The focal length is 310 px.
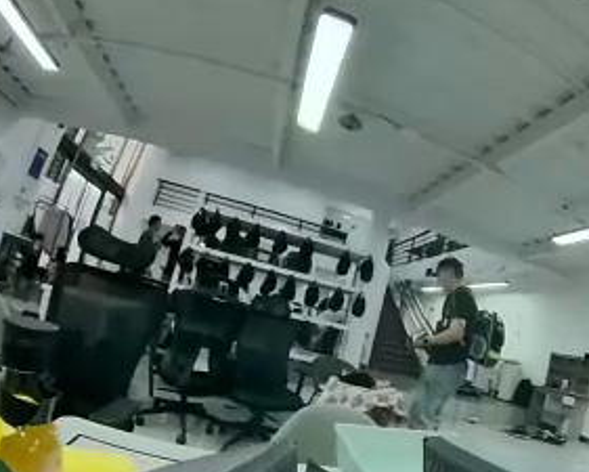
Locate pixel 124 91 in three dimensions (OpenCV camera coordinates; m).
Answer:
(-1.866, -1.595, 3.311)

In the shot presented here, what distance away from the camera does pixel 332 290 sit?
121.15 inches

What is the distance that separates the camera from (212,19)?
7.056 feet

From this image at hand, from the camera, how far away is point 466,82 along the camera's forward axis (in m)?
1.972

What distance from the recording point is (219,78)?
279.0cm

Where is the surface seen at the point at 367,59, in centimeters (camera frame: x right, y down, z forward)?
(47.9, -127.7, 214.2)

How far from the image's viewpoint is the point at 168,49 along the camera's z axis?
2.542 m

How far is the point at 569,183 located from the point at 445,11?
2.073m

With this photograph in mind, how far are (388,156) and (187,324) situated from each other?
2501 millimetres

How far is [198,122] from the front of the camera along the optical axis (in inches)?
142.98

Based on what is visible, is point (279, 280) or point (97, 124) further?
point (97, 124)

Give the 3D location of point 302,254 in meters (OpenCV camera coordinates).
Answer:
(0.079, 0.181, 3.112)

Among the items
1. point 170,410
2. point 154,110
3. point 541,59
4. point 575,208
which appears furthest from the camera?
point 154,110

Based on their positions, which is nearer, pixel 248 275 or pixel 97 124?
pixel 248 275

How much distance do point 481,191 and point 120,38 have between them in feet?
12.424

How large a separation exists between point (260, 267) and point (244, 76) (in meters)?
1.687

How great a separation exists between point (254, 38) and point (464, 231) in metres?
3.379

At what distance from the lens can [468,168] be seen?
2.813m

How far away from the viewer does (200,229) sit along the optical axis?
3.053 metres

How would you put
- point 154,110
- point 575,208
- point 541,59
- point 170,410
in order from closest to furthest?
point 541,59, point 170,410, point 575,208, point 154,110

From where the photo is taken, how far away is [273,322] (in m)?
2.335

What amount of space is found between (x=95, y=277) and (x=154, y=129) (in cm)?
314.4

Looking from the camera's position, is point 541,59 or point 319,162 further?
point 319,162
